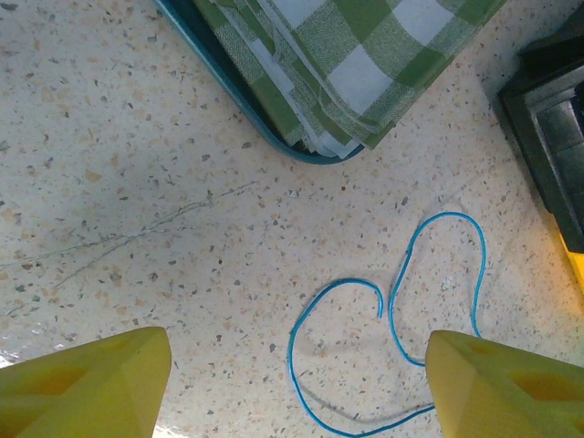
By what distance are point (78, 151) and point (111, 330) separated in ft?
0.231

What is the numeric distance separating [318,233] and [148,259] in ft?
0.257

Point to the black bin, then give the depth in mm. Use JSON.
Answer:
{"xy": [547, 137], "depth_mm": 190}

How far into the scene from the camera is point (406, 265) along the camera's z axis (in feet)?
0.648

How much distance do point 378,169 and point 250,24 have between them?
0.093 meters

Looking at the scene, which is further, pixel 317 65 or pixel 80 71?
pixel 317 65

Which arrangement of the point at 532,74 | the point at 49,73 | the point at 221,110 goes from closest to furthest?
the point at 49,73, the point at 221,110, the point at 532,74

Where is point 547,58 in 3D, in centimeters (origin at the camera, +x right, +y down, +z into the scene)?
(14.9, -9.3, 20.5)

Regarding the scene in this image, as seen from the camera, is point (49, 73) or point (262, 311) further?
point (262, 311)

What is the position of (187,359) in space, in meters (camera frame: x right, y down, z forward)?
(-0.046, 0.062, 0.155)

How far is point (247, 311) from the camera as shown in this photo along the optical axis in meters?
0.164

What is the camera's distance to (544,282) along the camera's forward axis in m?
0.264

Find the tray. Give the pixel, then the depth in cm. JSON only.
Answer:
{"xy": [246, 105], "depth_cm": 13.8}

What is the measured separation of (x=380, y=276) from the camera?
0.641 ft

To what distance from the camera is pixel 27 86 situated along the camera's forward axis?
0.120m

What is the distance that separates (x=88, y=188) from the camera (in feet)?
0.431

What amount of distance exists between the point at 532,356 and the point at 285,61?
132 mm

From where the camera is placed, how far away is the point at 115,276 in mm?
139

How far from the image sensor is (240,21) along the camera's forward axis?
5.43 inches

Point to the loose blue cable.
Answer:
(391,306)
